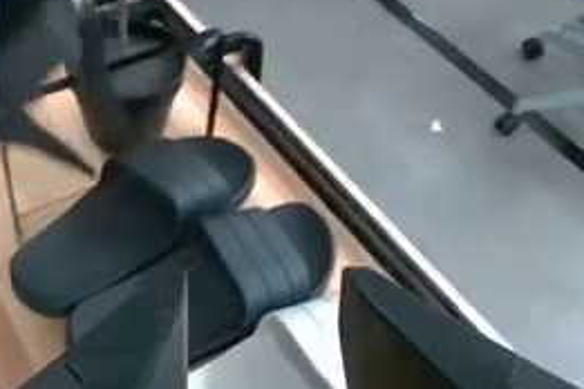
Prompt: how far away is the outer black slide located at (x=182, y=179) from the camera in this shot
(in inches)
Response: 24.2

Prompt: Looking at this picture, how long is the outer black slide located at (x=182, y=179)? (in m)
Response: 0.234

